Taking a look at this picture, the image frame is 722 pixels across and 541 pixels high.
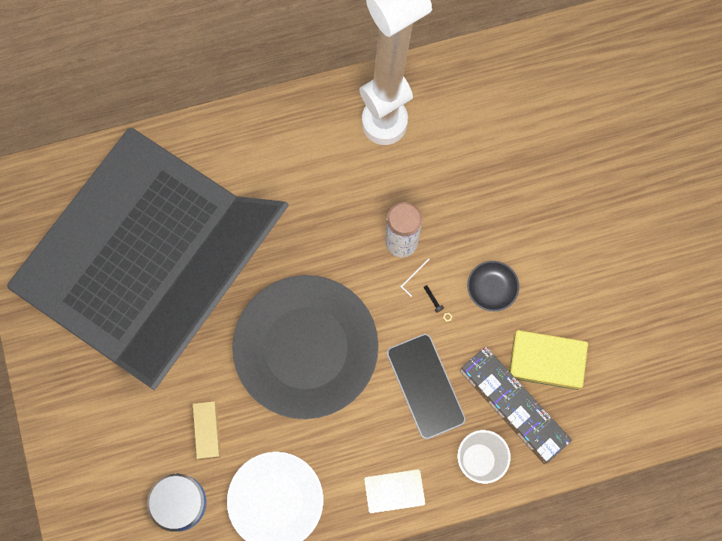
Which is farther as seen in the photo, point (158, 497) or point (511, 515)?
point (511, 515)

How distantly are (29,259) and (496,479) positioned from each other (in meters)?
0.81

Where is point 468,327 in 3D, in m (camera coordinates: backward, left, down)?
(-1.719, -0.169, 0.090)

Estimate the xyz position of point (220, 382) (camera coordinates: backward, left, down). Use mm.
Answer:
(-1699, 219, 175)

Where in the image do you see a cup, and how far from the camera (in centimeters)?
(483, 457), 166.6 centimeters

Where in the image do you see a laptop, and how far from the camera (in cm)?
[143,256], 173.5 cm

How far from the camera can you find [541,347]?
1682 mm

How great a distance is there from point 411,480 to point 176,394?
1.271ft

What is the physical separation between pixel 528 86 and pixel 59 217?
2.618ft

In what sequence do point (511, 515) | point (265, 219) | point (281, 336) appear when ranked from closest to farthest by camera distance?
point (265, 219) → point (281, 336) → point (511, 515)

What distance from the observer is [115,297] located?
171.9cm

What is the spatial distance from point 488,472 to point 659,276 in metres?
0.42

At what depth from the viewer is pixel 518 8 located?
2879mm

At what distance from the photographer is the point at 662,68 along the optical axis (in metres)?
1.82

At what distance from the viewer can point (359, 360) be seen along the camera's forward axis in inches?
66.75

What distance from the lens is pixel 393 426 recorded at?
5.519 ft

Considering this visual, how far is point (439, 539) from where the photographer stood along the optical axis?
2554 mm

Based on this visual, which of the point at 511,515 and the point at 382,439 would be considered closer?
the point at 382,439

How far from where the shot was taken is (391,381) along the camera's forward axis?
5.574ft
